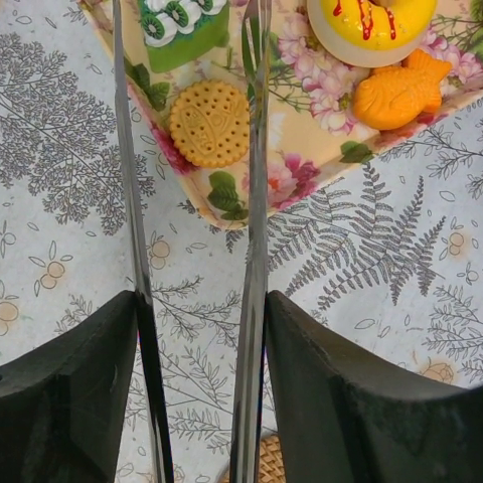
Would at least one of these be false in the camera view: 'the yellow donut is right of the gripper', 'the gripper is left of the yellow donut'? no
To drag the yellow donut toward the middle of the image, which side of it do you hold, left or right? left
